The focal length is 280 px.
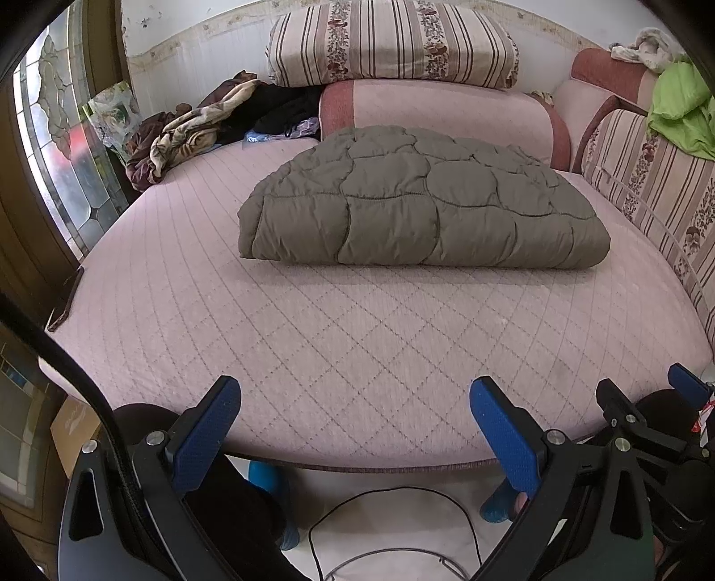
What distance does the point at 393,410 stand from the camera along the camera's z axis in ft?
0.720

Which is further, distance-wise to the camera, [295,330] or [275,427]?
[295,330]

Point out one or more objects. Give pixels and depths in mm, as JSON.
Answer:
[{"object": "bed", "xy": [312, 349], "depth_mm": 256}, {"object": "olive quilted jacket", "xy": [420, 201], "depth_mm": 276}]

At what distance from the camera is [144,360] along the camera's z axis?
0.820ft

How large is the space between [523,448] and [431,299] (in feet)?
0.772

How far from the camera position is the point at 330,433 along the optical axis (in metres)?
0.213

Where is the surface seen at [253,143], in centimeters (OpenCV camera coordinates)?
(-30.9, -47.0, 69.1)

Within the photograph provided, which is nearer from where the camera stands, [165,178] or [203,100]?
[165,178]

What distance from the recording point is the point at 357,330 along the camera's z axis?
0.880 ft

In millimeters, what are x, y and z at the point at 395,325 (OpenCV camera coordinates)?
(39, 26, 269)

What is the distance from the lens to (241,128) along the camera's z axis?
726 millimetres

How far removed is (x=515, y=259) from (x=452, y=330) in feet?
0.412

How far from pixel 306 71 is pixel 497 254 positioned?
76.1cm

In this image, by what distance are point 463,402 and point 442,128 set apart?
715mm

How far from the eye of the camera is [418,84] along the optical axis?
60.0 centimetres

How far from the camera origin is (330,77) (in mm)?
622

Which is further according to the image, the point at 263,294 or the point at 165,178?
the point at 165,178

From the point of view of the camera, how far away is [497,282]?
1.004 ft
